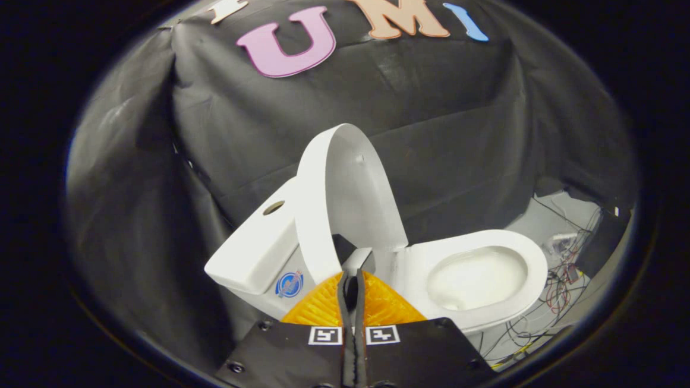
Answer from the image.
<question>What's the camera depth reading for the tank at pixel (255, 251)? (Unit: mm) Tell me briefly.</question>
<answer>About 208 millimetres from the camera.</answer>
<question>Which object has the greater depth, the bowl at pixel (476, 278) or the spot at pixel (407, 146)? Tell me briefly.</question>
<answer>The spot at pixel (407, 146) sits farther back.</answer>
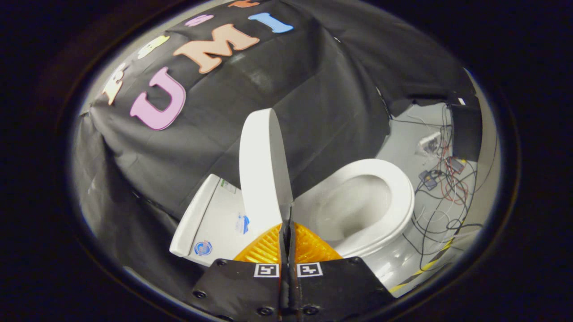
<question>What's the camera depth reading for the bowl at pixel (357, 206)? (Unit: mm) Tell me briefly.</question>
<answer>About 458 millimetres from the camera.</answer>
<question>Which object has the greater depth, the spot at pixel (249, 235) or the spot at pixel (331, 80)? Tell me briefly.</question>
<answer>The spot at pixel (331, 80) sits farther back.</answer>
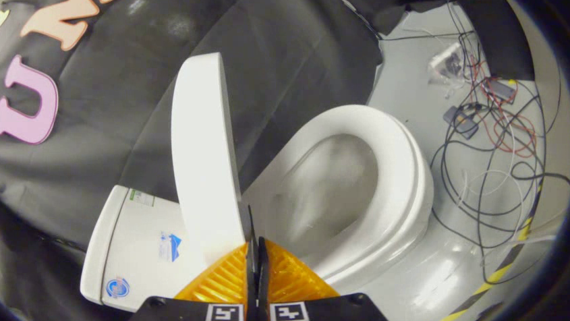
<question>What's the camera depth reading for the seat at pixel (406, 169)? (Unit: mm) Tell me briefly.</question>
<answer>About 235 millimetres from the camera.</answer>
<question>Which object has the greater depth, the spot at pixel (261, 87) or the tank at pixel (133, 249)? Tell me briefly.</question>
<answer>The spot at pixel (261, 87) sits farther back.</answer>
